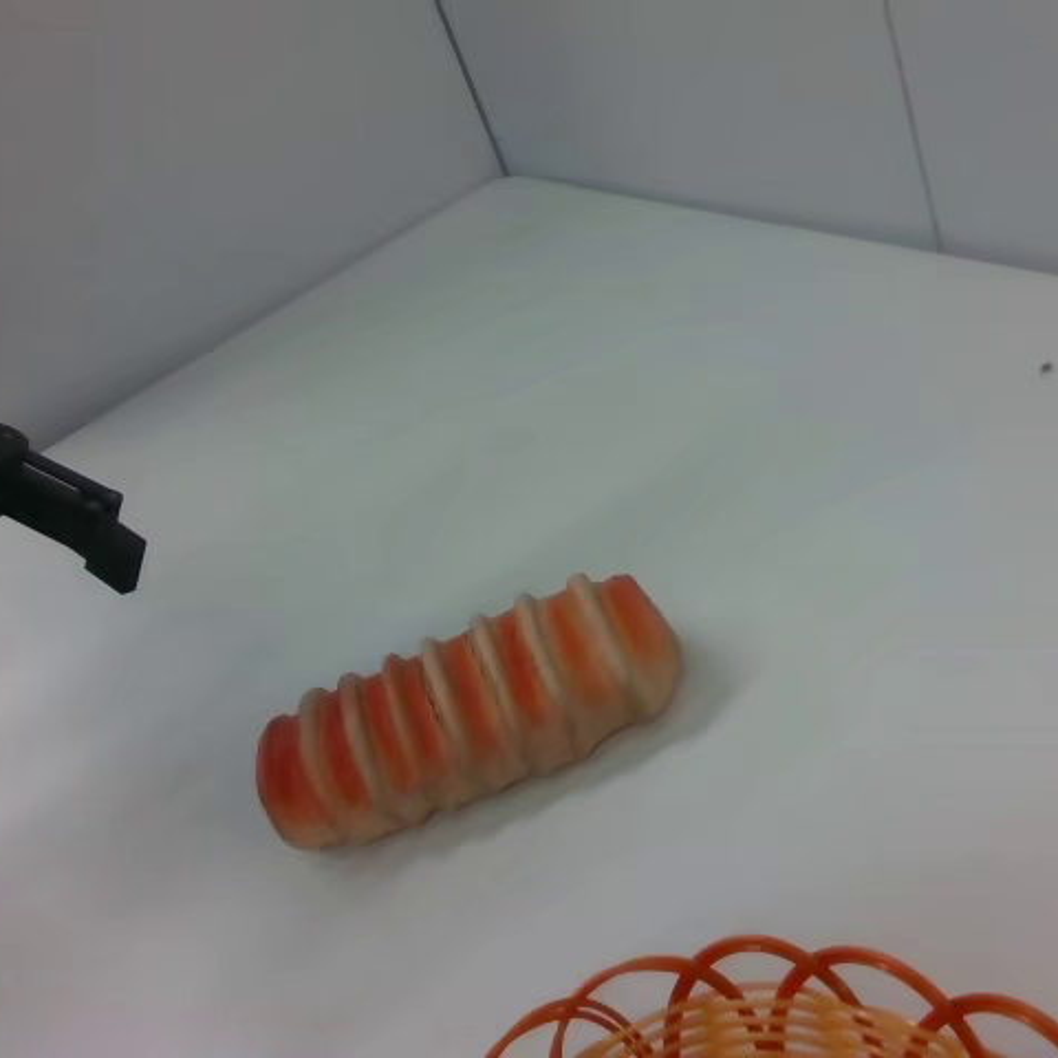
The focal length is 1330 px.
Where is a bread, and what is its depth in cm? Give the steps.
Pixel: (477, 704)
Opposite edges: (264, 805), (668, 628)
Size in pixels = √((668 − 264)² + (805 − 628)²) = 441 px
Physical size ≈ 14.1 cm
Distance = focal length × physical size / size in pixels = 1330 × 14.1 / 441 = 42.5 cm
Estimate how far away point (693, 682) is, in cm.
43.9
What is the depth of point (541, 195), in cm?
88.8
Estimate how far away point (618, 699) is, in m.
0.42
